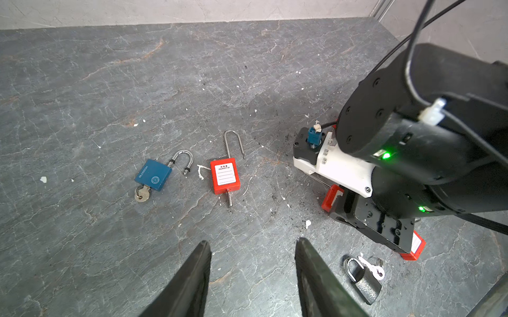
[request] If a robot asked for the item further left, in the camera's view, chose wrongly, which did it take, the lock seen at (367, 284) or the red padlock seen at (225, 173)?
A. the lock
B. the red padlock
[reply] A
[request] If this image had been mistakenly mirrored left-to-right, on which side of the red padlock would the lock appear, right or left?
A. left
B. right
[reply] A
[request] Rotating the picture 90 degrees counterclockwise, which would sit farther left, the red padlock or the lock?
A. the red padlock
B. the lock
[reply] A
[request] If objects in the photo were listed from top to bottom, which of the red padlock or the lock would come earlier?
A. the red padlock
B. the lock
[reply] A
